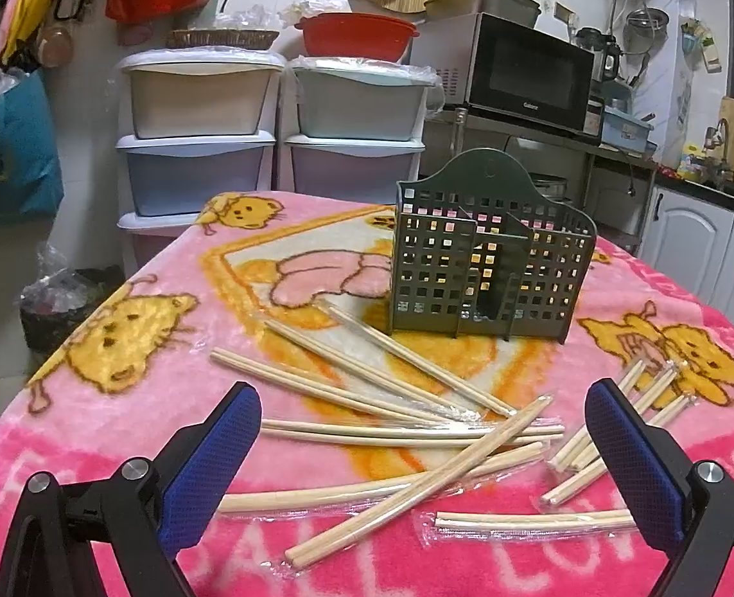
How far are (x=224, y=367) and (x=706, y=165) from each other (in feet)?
7.402

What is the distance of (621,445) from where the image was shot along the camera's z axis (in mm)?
78

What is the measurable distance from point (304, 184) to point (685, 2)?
90.11 inches

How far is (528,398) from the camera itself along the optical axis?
0.270 meters

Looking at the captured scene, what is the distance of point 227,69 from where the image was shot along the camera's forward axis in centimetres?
64.6

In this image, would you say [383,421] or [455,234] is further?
[455,234]

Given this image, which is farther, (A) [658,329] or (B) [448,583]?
(A) [658,329]

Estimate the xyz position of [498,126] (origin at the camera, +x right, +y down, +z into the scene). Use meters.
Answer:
(0.328, -0.441, 0.909)

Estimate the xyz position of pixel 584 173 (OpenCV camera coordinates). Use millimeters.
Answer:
(1070, -619, 1685)

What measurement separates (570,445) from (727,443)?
0.160 meters

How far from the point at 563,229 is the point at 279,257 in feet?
1.087

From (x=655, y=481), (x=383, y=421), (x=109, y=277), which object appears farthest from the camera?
(x=109, y=277)

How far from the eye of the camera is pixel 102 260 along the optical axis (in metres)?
0.969

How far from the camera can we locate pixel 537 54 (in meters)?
0.839

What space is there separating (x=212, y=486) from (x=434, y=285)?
0.268 meters

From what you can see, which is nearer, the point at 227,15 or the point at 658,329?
the point at 658,329

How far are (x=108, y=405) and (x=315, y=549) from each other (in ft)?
0.568

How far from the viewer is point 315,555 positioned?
151mm

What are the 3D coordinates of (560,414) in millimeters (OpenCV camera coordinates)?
(137, 85, 253)

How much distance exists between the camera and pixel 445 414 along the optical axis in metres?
0.253

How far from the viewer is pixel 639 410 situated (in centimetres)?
24.3

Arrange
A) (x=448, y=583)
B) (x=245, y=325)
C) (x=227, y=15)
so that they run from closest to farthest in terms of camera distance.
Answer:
(x=448, y=583), (x=245, y=325), (x=227, y=15)

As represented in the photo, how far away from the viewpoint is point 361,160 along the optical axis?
2.836 feet
